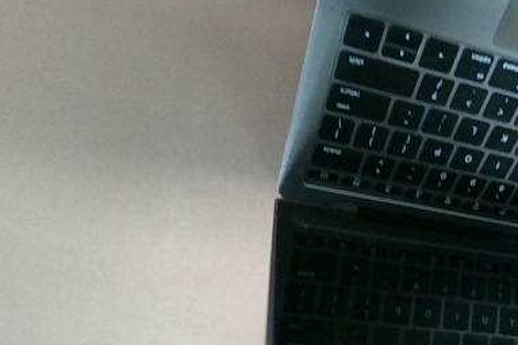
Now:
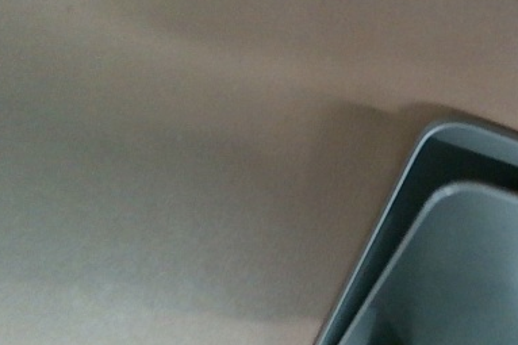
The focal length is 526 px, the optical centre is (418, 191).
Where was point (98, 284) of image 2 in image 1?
out of view
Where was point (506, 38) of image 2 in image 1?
out of view
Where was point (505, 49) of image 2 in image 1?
out of view
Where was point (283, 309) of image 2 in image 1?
out of view
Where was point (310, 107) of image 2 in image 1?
out of view
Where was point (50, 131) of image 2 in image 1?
out of view
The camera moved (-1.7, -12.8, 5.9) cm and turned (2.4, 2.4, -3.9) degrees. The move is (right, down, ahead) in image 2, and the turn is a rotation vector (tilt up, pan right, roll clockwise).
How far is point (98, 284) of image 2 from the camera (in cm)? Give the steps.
In image 1: out of view, so can't triangulate
Estimated depth ≈ 15.6 cm
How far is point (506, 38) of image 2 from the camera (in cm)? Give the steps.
In image 1: out of view, so can't triangulate
Estimated depth ≈ 12.1 cm
